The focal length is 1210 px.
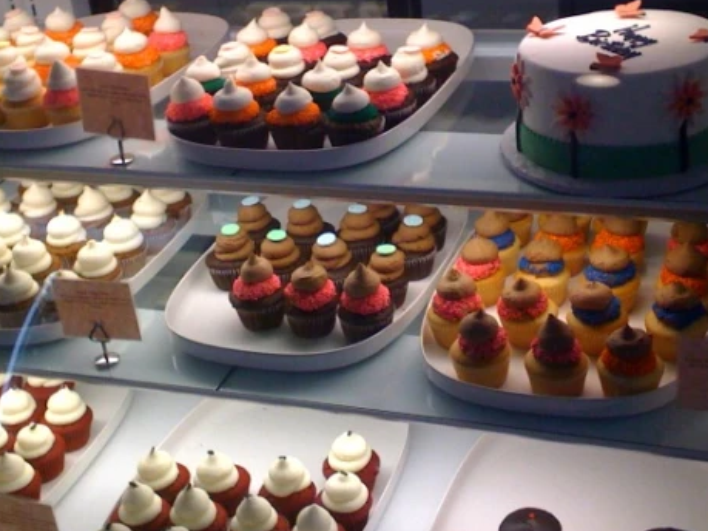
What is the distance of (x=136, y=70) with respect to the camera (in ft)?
8.53

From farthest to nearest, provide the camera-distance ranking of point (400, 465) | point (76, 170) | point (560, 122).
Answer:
point (400, 465) > point (76, 170) > point (560, 122)

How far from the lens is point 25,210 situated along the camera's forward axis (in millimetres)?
3080

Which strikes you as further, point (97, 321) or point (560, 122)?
point (97, 321)

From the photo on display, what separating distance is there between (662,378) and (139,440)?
1402mm

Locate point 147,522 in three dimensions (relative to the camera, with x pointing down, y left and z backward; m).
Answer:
(0.56, 0.45, -2.67)

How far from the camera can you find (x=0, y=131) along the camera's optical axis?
2451mm

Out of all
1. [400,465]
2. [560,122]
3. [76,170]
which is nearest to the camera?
[560,122]

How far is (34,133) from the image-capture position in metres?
2.43

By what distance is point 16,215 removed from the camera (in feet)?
10.0

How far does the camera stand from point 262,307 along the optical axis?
8.29 ft

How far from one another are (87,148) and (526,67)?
3.06 ft

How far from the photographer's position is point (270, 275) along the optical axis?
255cm

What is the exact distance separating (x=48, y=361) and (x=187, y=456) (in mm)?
522

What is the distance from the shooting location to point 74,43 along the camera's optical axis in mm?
2691

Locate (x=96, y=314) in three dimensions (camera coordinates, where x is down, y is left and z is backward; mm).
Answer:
(101, 538, -2516)

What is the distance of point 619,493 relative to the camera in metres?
2.67

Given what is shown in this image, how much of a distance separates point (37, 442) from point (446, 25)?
136 centimetres

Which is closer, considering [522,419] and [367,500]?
[522,419]

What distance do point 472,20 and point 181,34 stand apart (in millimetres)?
1019

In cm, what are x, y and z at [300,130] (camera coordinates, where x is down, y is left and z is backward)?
(-25, 10, -225)

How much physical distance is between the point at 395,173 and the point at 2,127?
91 centimetres

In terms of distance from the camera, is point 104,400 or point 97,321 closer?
point 97,321
